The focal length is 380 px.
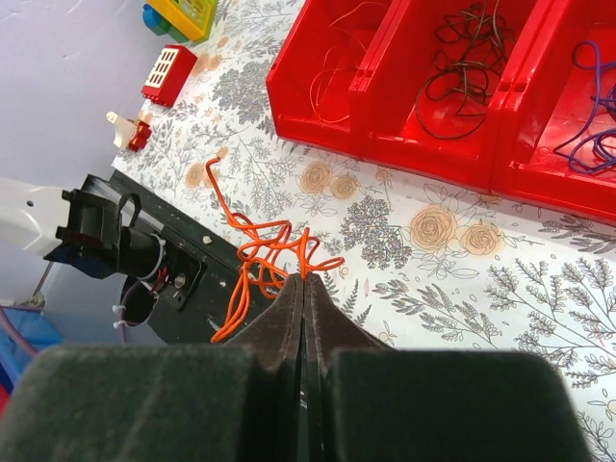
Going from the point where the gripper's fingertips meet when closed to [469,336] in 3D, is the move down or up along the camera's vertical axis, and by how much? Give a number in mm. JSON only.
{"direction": "down", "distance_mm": 59}

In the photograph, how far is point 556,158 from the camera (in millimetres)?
290

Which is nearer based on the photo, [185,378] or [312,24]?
[185,378]

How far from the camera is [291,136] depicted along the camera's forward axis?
41.7 centimetres

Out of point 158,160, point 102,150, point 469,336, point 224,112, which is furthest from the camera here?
point 102,150

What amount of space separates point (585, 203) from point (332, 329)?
0.783 ft

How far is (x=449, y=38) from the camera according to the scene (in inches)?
14.71

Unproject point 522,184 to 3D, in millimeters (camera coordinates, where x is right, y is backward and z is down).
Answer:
(152, -267, -36)

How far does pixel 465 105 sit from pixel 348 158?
123 millimetres

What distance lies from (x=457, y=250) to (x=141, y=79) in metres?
0.692

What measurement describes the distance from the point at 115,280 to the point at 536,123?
1.908 feet

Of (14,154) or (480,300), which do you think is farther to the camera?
(14,154)

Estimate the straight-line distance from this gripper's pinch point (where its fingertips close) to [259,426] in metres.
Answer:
0.103

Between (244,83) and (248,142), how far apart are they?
0.359ft

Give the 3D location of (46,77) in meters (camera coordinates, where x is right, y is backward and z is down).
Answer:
(-0.438, -0.625, -0.264)

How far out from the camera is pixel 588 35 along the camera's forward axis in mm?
301

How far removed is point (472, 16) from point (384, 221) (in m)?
0.206

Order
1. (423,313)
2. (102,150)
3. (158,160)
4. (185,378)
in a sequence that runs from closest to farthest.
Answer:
(185,378) → (423,313) → (158,160) → (102,150)

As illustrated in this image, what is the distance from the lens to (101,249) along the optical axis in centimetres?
42.3

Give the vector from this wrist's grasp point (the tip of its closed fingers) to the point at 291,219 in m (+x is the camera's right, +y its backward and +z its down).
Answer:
(-0.018, -0.274, -0.036)

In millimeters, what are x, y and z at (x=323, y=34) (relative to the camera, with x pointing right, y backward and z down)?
(17, -418, -224)

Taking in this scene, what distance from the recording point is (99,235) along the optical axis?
42.5 cm

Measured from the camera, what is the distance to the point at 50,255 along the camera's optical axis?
402 millimetres

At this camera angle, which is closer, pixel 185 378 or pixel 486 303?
pixel 185 378

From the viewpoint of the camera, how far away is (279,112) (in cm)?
41.2

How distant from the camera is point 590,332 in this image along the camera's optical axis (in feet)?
0.824

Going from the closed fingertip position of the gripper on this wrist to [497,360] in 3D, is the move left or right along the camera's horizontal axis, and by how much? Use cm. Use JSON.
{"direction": "right", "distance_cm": 1.8}
